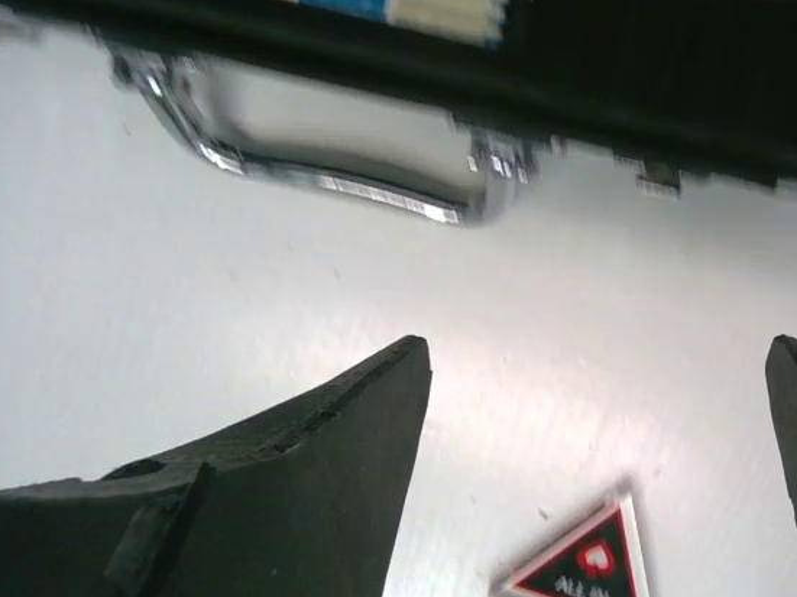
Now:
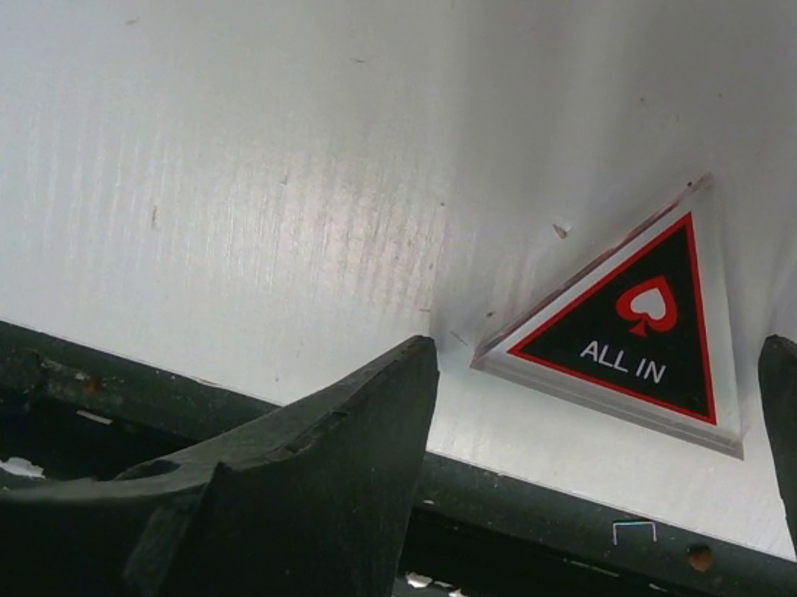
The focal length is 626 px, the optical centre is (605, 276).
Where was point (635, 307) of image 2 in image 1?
[588, 559]
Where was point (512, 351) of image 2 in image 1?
[514, 586]
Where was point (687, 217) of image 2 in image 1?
[618, 507]
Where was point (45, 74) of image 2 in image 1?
hidden
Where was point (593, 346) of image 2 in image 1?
[564, 582]
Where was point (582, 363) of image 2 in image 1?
[557, 593]
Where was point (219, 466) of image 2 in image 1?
on the gripper
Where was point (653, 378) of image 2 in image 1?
out of view
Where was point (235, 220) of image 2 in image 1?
hidden
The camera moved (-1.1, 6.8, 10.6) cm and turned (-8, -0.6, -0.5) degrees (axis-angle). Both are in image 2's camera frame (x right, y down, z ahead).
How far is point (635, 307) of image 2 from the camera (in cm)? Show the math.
In image 1: (588, 559)
Lens distortion: small
Without the rotation = (588, 559) rotated by (8, 0.6, 0.5) degrees = (593, 459)
Disparity in y = 459 - 307 = 152 px
Pixels from centre = 459 - 276 = 183 px
Depth = (focal length · move down - pixels from centre · move ahead) / disparity = (626 · 6.8 - 183 · 10.6) / 152 = (4256.8 - 1939.8) / 152 = 2317 / 152 = 15.2 cm
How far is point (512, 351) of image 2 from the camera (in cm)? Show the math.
In image 1: (514, 586)
Lens distortion: small
Without the rotation = (514, 586) rotated by (8, 0.6, 0.5) degrees = (523, 483)
Disparity in y = 483 - 351 = 132 px
Pixels from centre = 483 - 276 = 207 px
Depth = (focal length · move down - pixels from centre · move ahead) / disparity = (626 · 6.8 - 207 · 10.6) / 132 = (4256.8 - 2194.2) / 132 = 2062.6 / 132 = 15.6 cm
